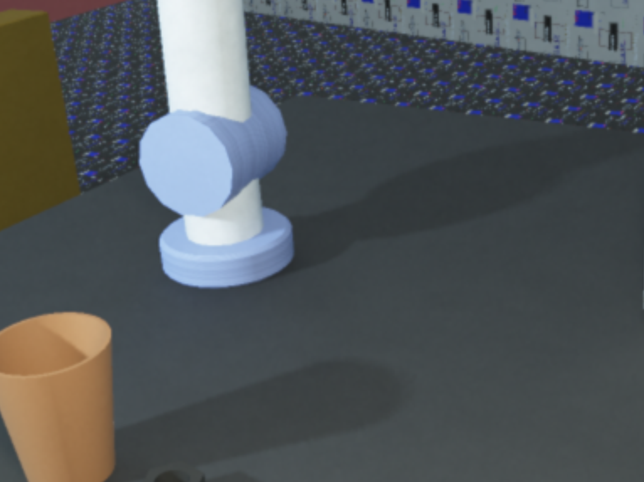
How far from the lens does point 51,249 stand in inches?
43.46

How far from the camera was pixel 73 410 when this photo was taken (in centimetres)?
67.2

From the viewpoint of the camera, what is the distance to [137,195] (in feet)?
4.055

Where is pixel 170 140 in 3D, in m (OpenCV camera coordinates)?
(-0.141, -0.094, 0.941)

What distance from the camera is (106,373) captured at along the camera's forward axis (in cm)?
68.9

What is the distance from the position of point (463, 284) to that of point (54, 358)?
0.392 meters

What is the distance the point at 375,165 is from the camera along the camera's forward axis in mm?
1265

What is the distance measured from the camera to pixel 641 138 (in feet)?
4.182

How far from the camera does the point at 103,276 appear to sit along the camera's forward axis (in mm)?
1030

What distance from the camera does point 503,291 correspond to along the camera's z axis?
3.065ft

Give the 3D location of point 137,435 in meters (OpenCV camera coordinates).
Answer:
(-0.139, 0.146, 0.765)

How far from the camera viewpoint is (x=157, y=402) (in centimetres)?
80.6

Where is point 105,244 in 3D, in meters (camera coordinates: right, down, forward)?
(-0.237, 0.004, 1.105)
